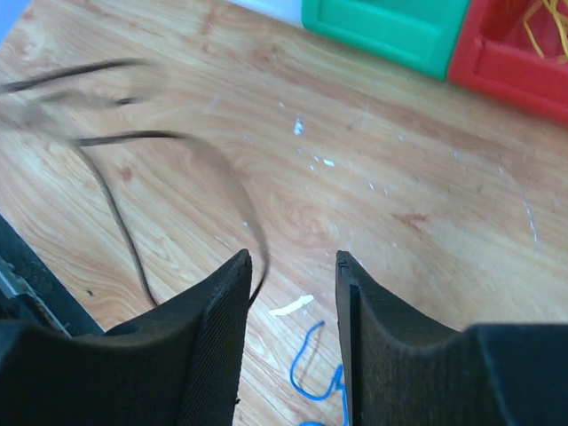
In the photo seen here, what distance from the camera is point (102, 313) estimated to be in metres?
0.331

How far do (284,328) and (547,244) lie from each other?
0.171m

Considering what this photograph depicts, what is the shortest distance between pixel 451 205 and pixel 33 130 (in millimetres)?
453

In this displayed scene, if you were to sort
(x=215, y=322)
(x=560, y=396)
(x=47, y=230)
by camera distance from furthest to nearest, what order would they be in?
1. (x=47, y=230)
2. (x=215, y=322)
3. (x=560, y=396)

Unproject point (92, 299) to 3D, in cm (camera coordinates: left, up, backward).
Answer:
(16.5, -7.5, -34.0)

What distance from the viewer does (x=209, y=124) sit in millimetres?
342

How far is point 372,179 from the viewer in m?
0.265

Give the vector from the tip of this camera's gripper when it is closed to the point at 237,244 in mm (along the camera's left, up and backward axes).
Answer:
(39, -5, -146)

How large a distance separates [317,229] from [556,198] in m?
0.150

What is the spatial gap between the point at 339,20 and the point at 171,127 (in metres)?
0.181

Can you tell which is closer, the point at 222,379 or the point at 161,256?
the point at 222,379

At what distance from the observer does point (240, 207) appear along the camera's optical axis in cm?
30.4

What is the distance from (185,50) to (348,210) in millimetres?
244

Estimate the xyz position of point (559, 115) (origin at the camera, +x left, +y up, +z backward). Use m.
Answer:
(-0.152, 0.054, -0.199)

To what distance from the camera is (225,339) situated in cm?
10.1

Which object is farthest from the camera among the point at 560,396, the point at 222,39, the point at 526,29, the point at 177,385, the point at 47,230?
the point at 47,230

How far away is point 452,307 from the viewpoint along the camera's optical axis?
221 millimetres

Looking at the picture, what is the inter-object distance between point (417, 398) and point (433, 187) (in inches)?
8.48

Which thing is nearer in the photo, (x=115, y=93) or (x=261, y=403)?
(x=261, y=403)

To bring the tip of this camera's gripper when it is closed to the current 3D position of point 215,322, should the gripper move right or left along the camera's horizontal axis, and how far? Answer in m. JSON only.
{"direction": "left", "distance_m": 0.020}

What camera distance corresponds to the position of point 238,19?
1.195 feet

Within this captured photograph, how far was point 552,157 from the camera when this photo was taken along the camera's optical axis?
22.0cm

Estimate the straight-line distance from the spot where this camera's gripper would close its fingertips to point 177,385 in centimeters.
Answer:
8.8

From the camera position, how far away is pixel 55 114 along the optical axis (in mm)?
440

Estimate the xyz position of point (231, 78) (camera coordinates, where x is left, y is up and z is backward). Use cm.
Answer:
(4.7, 12.1, -34.6)

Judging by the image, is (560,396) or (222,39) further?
(222,39)

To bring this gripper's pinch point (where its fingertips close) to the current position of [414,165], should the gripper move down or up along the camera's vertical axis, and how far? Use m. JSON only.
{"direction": "up", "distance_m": 0.051}
